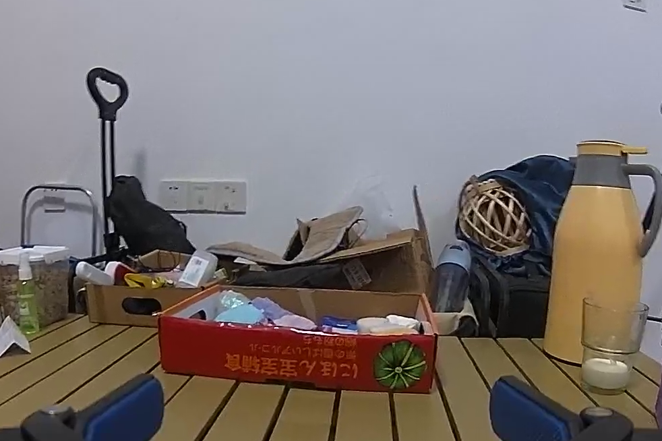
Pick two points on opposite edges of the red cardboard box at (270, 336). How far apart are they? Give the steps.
Real size ≈ 32.3 cm
Opposite edges: (159, 332), (435, 344)
Apparent size = sqrt((435 - 159)^2 + (344 - 332)^2) = 276 px
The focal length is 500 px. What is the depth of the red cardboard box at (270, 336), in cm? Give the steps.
Depth = focal length * real size / apparent size = 500 * 32.3 / 276 = 58.5 cm
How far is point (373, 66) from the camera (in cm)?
129.7
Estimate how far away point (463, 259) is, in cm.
96.7
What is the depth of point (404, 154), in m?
1.32
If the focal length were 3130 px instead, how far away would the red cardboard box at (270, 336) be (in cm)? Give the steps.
Depth = focal length * real size / apparent size = 3130 * 32.3 / 276 = 366.3 cm
